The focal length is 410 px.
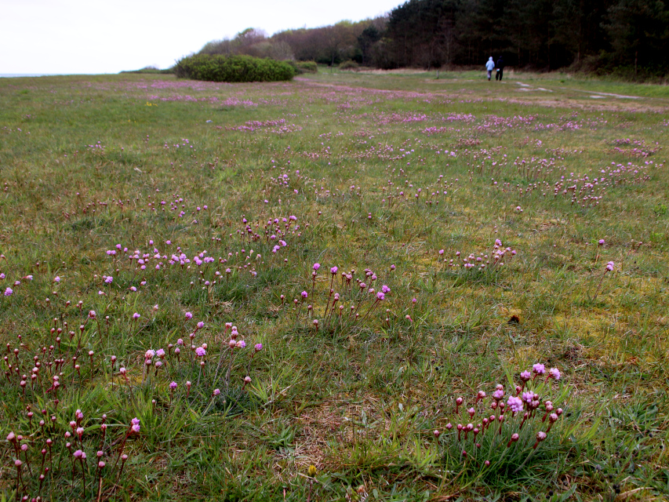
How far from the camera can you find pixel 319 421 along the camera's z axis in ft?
7.93

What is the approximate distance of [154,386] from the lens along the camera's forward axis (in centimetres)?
252

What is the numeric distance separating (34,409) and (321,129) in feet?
38.1

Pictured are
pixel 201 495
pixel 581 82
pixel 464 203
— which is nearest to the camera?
pixel 201 495

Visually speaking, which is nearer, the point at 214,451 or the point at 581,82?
the point at 214,451

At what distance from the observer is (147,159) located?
8512 millimetres

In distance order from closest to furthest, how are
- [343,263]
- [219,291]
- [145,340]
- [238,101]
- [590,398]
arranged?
1. [590,398]
2. [145,340]
3. [219,291]
4. [343,263]
5. [238,101]

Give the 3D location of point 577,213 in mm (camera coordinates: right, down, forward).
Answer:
(3497, -536, 5818)

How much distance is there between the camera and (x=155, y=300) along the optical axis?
3546mm

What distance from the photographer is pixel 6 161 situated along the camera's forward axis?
791 cm

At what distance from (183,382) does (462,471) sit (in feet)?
5.63

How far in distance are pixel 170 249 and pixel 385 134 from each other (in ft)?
29.6

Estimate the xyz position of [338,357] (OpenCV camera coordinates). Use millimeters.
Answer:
(30, 761, 2922)

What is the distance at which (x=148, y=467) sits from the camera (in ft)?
6.76

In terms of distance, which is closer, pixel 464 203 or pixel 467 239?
pixel 467 239

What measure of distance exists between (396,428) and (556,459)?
0.82 m

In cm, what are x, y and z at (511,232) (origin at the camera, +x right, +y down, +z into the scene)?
(226, -24, 516)

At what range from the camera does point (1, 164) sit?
768 centimetres

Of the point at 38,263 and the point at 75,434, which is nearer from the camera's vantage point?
the point at 75,434

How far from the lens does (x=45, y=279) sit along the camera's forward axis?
3771 millimetres

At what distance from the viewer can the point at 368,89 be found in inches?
1151

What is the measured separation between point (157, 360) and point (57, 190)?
509 centimetres

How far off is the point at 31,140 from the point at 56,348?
9350 mm
